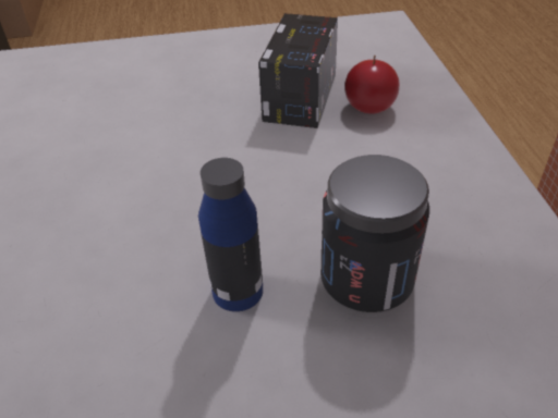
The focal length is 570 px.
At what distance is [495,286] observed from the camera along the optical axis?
475mm

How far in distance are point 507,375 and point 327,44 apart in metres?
0.39

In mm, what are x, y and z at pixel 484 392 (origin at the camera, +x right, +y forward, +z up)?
(149, 407, -133)

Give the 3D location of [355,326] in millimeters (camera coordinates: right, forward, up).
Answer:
(61, 452, -94)

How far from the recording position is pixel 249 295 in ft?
1.50

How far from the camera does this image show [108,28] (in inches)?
97.60

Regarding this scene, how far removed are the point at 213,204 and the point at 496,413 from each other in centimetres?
24.7

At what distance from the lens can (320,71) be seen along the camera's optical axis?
1.993 feet

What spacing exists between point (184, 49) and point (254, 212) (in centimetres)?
45.4

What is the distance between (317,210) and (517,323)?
0.668 ft

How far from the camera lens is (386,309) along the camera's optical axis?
0.45 m

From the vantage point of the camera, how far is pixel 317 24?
2.176ft

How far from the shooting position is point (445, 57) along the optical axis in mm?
2219

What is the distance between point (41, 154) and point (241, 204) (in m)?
0.33

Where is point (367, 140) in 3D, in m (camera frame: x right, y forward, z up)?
(0.099, 0.627, 0.076)

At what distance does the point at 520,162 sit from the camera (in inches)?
68.49

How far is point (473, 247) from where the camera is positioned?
50.8cm

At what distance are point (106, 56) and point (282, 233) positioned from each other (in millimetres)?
421
